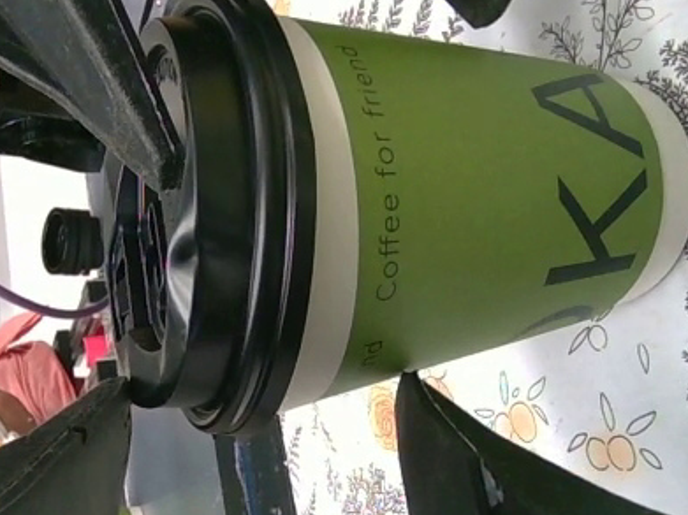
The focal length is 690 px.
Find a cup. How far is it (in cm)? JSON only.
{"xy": [396, 203], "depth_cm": 11.7}
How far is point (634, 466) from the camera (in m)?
0.18
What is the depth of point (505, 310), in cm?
14.0
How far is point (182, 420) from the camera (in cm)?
60.3
